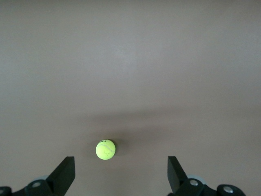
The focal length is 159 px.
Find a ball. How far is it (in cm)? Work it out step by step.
Location: (105, 149)
Edge pixels: (95, 149), (115, 149)
Span in pixels = 115 - 95 = 20 px
Physical span ≈ 7.2 cm
Distance = focal length × physical span / span in pixels = 159 × 7.2 / 20 = 57.2 cm
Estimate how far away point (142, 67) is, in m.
0.562
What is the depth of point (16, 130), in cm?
59.2
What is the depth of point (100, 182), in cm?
63.0
